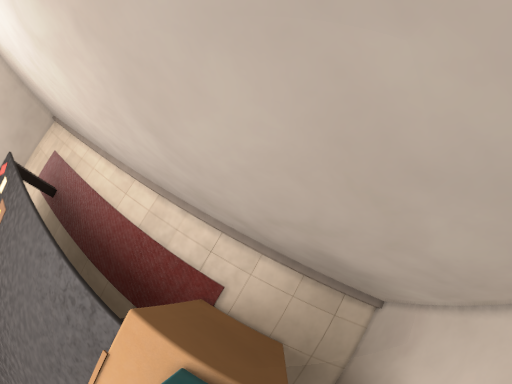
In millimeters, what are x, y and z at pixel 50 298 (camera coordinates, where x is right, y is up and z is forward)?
(-934, -484, 625)

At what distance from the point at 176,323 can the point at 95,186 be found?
1657 mm

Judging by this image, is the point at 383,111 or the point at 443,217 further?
the point at 443,217

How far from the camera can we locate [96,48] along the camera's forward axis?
0.970 feet

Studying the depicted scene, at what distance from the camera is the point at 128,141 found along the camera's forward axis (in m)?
0.832

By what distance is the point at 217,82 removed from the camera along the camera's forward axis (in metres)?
0.260

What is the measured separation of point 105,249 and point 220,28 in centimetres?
182.0

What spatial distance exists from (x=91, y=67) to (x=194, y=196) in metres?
0.797

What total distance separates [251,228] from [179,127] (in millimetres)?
692

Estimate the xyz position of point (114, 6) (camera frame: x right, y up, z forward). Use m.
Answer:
(-0.193, 0.253, 0.185)

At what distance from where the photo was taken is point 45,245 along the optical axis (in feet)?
2.388

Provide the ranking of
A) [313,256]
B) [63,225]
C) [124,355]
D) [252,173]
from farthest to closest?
[63,225], [313,256], [124,355], [252,173]

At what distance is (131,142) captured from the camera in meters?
0.817

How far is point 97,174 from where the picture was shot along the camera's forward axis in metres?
1.760

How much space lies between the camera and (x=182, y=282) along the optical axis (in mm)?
1327

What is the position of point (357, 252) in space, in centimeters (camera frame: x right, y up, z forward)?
(28.2, -16.8, 56.2)

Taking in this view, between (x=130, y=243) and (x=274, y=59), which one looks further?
(x=130, y=243)

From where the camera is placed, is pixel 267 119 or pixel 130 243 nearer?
pixel 267 119

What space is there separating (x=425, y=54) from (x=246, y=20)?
151mm

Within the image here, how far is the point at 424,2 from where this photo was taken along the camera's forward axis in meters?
0.074

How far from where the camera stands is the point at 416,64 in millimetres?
117

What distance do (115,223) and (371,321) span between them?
1.979 metres

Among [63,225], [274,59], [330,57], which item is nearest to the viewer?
[330,57]
